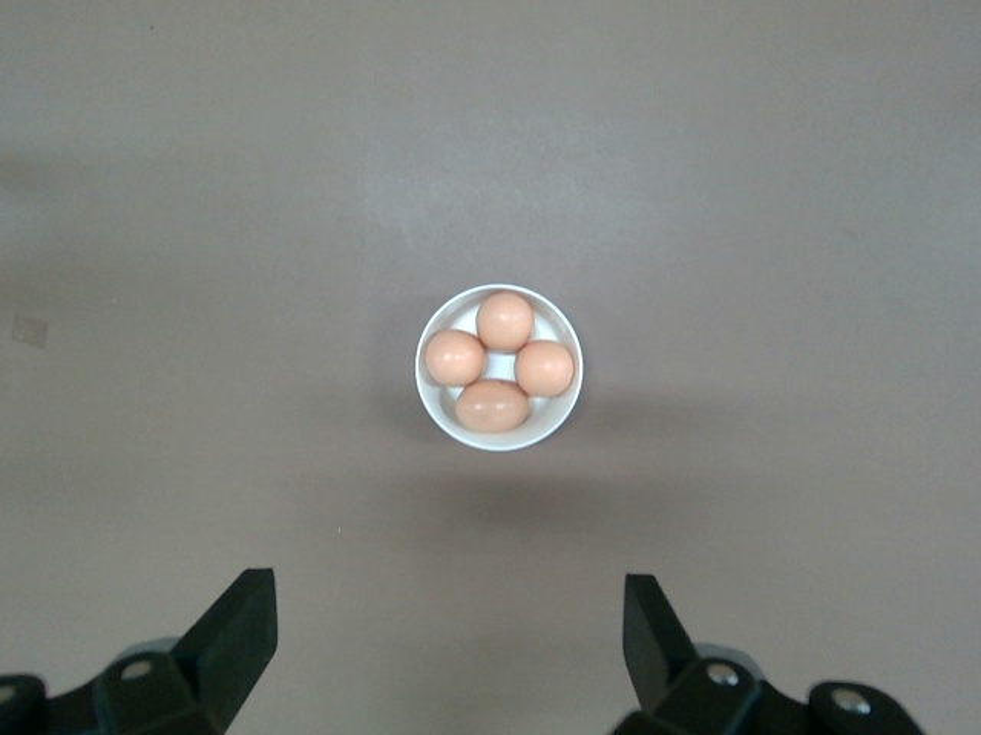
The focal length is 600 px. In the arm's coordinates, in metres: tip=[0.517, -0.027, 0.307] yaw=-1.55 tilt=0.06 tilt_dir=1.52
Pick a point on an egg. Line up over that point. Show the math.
Egg: at (492, 406)
Going straight down, the gripper lands at: (497, 410)
Offset right in the picture ≈ -0.003 m
Offset up in the picture ≈ 0.003 m
Picture right, in the arm's axes = (cos(yaw), sin(yaw)) = (cos(-1.55), sin(-1.55)) = (0.021, -1.000)
Picture up, in the arm's axes = (-sin(yaw), cos(yaw)) = (1.000, 0.021)
Move = offset right × picture right + offset up × picture up = -0.003 × (0.021, -1.000) + 0.003 × (1.000, 0.021) = (0.003, 0.003) m
New position = tip + move = (0.517, -0.027) + (0.003, 0.003) = (0.520, -0.024) m
Length of the move = √(0.003² + 0.003²) = 0.004 m
Lined up already (within 0.02 m)? 0.004 < 0.02, so yes
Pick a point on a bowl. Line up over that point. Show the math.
Bowl: at (457, 314)
Going straight down, the gripper lands at: (497, 410)
Offset right in the picture ≈ -0.030 m
Offset up in the picture ≈ 0.070 m
Picture right, in the arm's axes = (cos(yaw), sin(yaw)) = (cos(-1.55), sin(-1.55)) = (0.021, -1.000)
Picture up, in the arm's axes = (-sin(yaw), cos(yaw)) = (1.000, 0.021)
Move = offset right × picture right + offset up × picture up = -0.030 × (0.021, -1.000) + 0.070 × (1.000, 0.021) = (0.069, 0.031) m
New position = tip + move = (0.517, -0.027) + (0.069, 0.031) = (0.586, 0.004) m
Length of the move = √(0.069² + 0.031²) = 0.076 m
Lined up already (within 0.02 m)? 0.076 ≥ 0.02, so no
